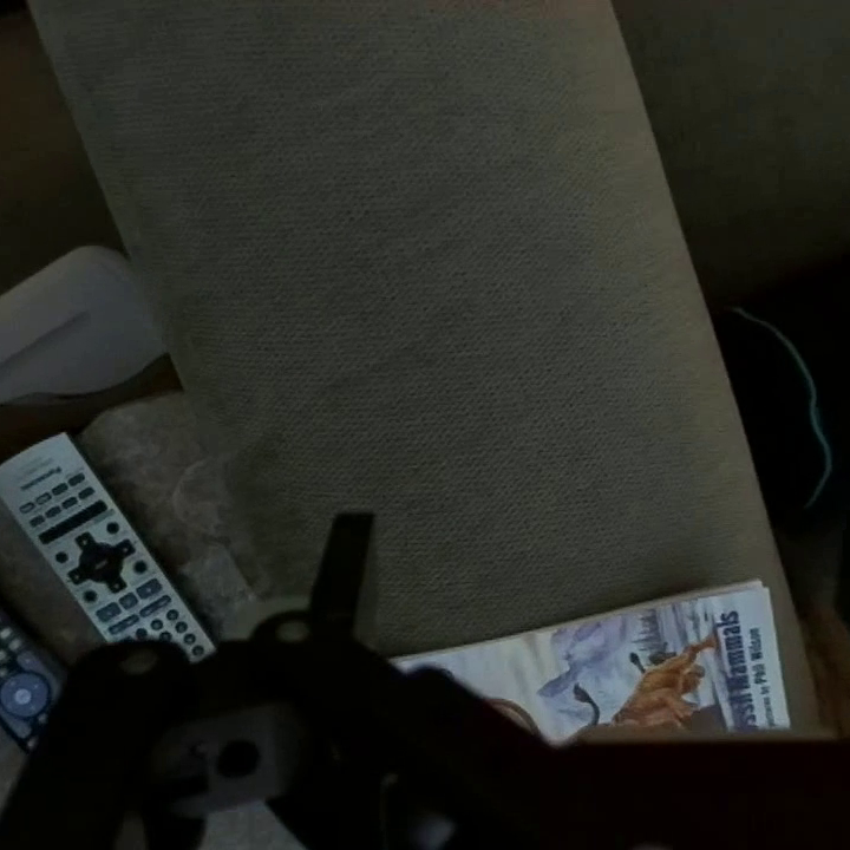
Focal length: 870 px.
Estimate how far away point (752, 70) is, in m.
0.648
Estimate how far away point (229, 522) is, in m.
0.516
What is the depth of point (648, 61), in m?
0.640
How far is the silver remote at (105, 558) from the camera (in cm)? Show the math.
Real size ≈ 4.8 cm
Edge pixels: (66, 586), (138, 536)
Apparent size = √((138 - 66)² + (586 - 536)²) = 88 px
Depth = focal length · real size / apparent size = 870 · 4.8 / 88 = 47.5 cm
